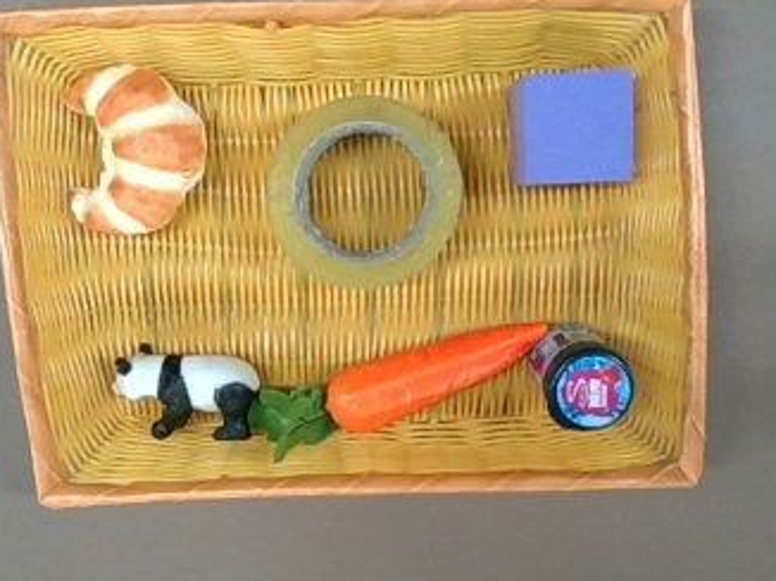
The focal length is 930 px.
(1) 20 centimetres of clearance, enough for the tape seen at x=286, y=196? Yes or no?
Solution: yes
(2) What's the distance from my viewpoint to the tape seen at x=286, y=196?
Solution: About 53 centimetres.
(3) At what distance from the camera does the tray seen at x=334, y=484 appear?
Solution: It's 55 centimetres away.
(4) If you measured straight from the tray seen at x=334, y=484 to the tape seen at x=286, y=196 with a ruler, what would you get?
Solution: Roughly 17 centimetres in a straight line.
